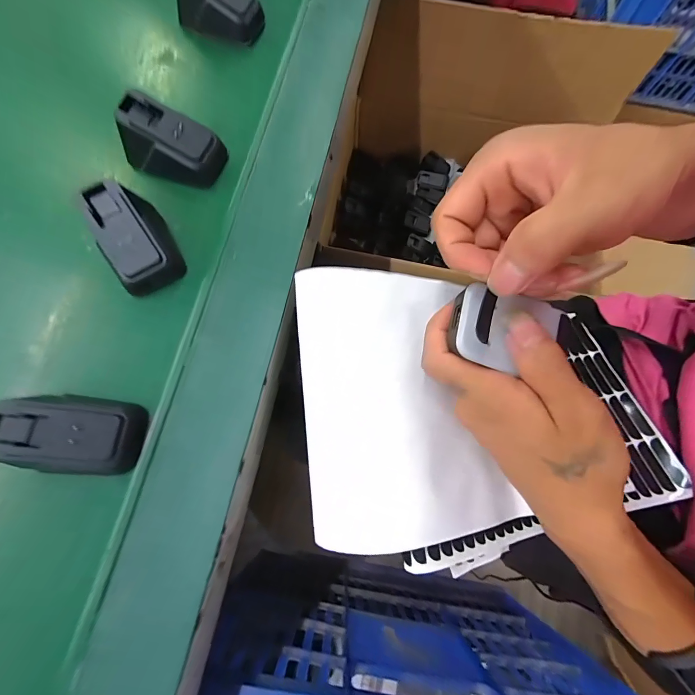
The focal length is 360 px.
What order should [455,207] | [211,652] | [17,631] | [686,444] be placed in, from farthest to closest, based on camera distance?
[17,631] > [211,652] > [686,444] > [455,207]

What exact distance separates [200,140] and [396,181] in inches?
24.77

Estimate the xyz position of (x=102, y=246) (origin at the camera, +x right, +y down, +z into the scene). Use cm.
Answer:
(-15.5, -6.4, 22.5)

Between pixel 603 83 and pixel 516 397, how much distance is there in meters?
0.750

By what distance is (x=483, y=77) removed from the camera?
650 mm

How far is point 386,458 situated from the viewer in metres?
0.220

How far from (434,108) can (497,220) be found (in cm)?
69.7

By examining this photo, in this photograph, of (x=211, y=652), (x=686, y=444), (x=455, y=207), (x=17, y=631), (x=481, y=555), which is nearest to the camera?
(x=455, y=207)

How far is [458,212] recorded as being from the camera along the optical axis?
7.03 inches

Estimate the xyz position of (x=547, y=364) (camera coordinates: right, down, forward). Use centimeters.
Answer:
(9.9, 0.8, 17.7)

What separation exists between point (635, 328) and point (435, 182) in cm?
56.0

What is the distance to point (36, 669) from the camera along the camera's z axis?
126.5 cm

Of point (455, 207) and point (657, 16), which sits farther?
point (657, 16)

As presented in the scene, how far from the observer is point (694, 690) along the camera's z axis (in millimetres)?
189

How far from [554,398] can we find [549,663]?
40.6cm

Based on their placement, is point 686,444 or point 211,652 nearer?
point 686,444

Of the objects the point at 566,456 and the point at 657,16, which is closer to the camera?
the point at 566,456

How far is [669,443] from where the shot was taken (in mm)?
269

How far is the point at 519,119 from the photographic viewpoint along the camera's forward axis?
707mm

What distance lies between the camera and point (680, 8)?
1.886 ft

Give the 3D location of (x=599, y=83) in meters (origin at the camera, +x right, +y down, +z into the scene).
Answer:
(0.441, -0.463, 0.624)

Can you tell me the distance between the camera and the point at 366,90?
2.359ft

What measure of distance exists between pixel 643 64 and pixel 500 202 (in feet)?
2.293
